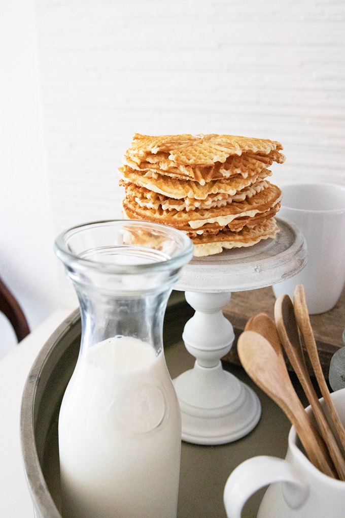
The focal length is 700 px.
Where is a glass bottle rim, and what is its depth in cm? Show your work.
Pixel: (124, 267)
Edge pixels: (54, 247), (192, 250)
Apparent size = √((192 - 54)² + (250 - 247)²) = 138 px
True size ≈ 8.9 cm
Depth = focal length · true size / apparent size = 700 · 8.9 / 138 = 45.1 cm
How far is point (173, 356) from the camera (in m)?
0.776
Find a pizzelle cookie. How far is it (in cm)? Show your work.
Pixel: (204, 187)
Edge pixels: (118, 170), (279, 202)
Apparent size = √((279 - 118)² + (202 - 170)²) = 164 px
True size ≈ 14.3 cm
Depth = focal length · true size / apparent size = 700 · 14.3 / 164 = 61.0 cm
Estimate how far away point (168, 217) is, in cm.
60.6
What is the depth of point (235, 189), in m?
0.595
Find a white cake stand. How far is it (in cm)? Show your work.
Pixel: (215, 335)
Edge pixels: (197, 442), (277, 218)
Apparent size = √((277 - 197)² + (442 - 218)²) = 238 px
True size ≈ 22.2 cm
Depth = focal length · true size / apparent size = 700 · 22.2 / 238 = 65.3 cm
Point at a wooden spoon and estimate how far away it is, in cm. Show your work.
Pixel: (281, 392)
Edge pixels: (243, 331), (334, 477)
Apparent size = √((334 - 243)² + (477 - 331)²) = 172 px
True size ≈ 10.8 cm
Depth = focal length · true size / apparent size = 700 · 10.8 / 172 = 44.0 cm
